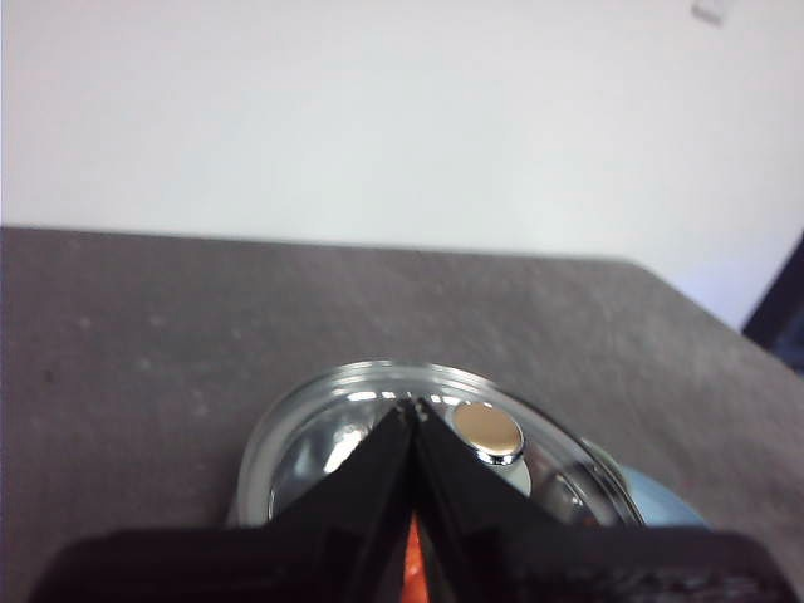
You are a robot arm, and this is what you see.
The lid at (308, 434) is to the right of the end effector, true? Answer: no
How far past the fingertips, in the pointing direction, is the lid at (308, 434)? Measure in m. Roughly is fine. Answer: 0.19 m
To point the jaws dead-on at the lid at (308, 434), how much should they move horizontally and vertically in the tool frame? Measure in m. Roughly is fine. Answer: 0.06 m left, 0.13 m down
